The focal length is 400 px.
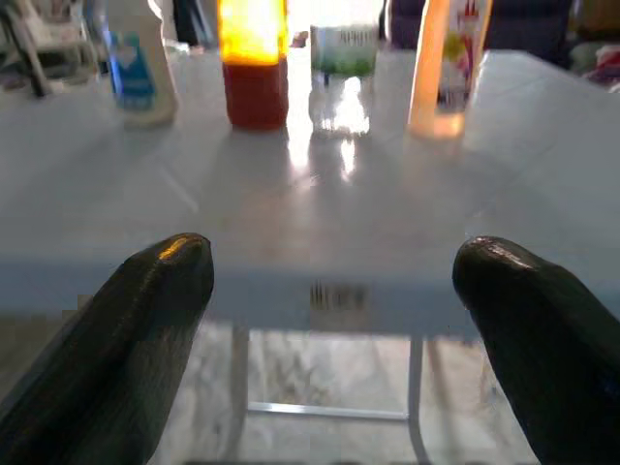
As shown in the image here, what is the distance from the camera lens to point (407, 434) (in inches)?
34.11

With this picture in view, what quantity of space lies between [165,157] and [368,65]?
197 millimetres

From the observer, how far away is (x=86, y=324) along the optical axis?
0.062 meters

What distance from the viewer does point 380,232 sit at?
0.236 m

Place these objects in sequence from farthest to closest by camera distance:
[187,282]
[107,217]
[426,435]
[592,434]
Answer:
[426,435] → [107,217] → [187,282] → [592,434]

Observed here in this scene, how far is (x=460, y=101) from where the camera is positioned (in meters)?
0.363

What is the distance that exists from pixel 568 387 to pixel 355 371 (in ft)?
3.275

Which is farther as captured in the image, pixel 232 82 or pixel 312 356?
pixel 312 356

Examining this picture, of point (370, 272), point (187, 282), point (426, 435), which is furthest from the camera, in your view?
point (426, 435)

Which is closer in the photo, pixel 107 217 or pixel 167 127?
pixel 107 217

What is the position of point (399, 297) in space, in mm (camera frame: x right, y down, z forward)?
(47, 36, 215)

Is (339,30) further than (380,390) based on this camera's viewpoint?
No

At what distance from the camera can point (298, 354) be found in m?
1.050

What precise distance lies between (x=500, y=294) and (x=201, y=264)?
6.7 centimetres

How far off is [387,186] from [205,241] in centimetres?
20.9

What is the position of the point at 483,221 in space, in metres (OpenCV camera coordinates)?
(0.107, -0.006, 0.248)

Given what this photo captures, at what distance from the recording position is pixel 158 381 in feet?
0.235

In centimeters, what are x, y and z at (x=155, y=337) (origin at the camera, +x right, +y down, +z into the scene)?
(-2.7, 1.8, 6.9)

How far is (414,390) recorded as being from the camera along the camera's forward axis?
0.949 m

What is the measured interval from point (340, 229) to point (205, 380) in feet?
2.868

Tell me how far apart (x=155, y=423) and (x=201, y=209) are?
7.72 inches

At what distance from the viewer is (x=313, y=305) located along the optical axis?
0.723 ft

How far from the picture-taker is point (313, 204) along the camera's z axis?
0.870 ft
